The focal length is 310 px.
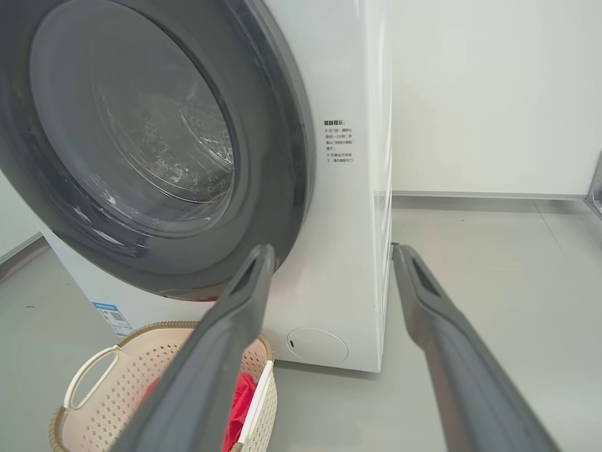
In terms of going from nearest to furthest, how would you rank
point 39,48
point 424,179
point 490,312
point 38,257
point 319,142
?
point 319,142, point 39,48, point 490,312, point 424,179, point 38,257

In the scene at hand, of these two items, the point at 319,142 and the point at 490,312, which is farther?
the point at 490,312

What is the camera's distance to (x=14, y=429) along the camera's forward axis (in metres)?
0.56

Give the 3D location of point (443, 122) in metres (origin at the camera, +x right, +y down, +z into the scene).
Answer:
(0.389, -0.283, 0.817)

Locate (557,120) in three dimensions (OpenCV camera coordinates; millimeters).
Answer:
(650, -268, 727)

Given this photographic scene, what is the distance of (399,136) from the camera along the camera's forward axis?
877mm

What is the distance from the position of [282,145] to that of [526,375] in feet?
1.86

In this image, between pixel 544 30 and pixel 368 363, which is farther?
pixel 544 30

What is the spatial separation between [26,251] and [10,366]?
0.55 m

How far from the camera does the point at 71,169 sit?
45.4 centimetres

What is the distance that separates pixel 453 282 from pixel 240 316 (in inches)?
29.33

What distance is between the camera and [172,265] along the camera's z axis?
1.454ft

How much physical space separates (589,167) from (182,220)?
3.316 feet

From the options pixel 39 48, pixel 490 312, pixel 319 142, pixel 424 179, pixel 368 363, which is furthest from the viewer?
pixel 424 179

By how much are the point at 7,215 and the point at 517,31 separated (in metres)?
1.50

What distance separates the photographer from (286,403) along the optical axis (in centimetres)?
52.8

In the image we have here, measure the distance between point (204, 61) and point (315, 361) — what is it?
0.48 m

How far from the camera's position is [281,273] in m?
0.44

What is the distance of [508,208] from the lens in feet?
3.05

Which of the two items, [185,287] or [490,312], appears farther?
[490,312]

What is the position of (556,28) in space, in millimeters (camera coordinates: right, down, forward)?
(564, -438, 623)

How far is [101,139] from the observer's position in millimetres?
453

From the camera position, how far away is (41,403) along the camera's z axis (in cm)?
60.5
